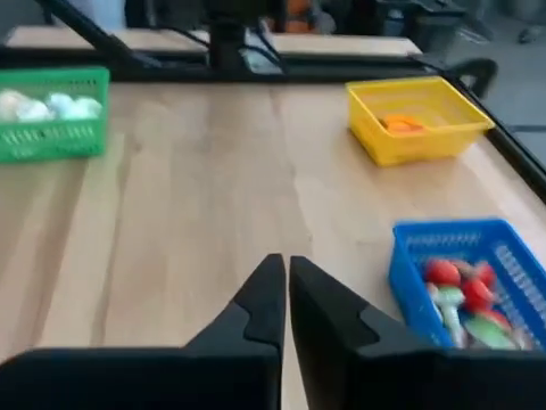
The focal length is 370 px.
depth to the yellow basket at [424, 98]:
0.520 meters
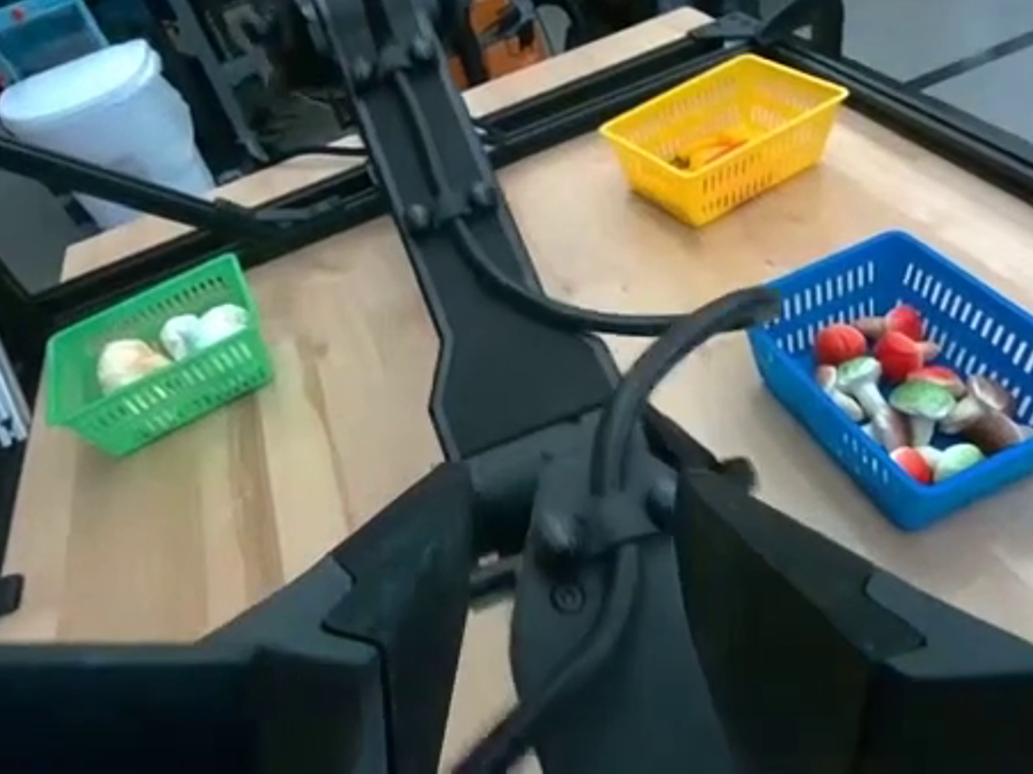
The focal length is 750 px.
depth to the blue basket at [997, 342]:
0.378 meters
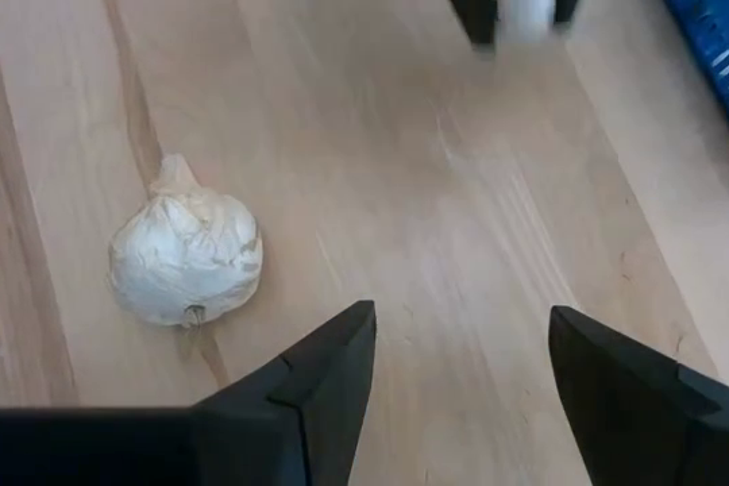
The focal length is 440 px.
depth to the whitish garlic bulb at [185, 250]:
0.127 meters
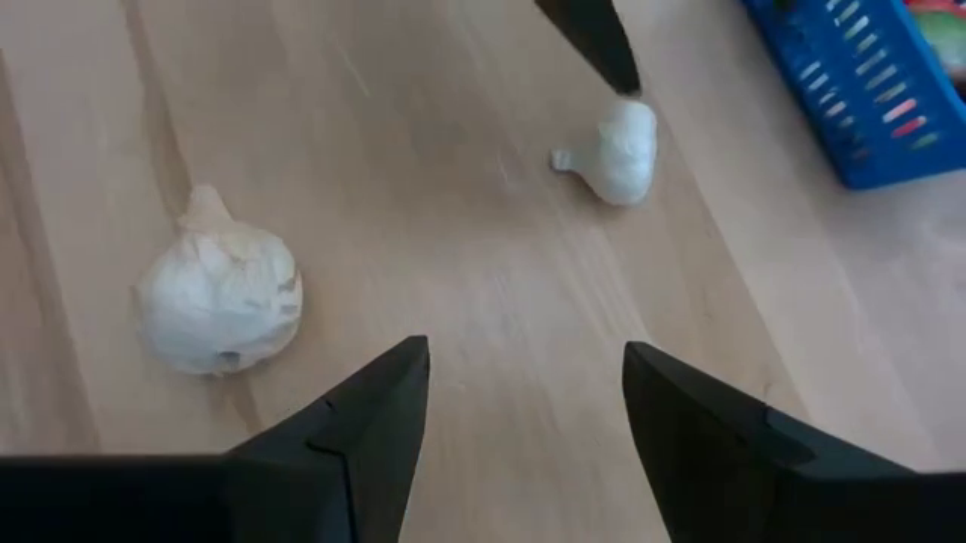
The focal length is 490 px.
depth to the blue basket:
0.184 meters
